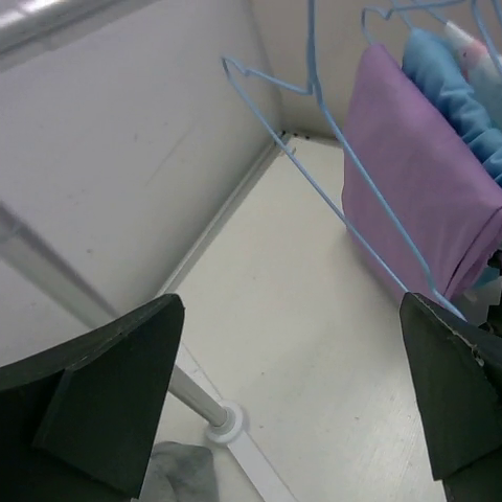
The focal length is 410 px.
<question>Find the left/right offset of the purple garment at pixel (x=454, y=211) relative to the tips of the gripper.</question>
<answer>About 14.4 cm right.</answer>
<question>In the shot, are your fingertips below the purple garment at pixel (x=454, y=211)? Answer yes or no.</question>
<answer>Yes.</answer>
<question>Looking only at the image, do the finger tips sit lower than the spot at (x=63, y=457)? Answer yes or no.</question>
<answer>No.</answer>
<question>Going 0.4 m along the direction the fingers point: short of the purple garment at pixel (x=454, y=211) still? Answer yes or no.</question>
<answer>No.</answer>
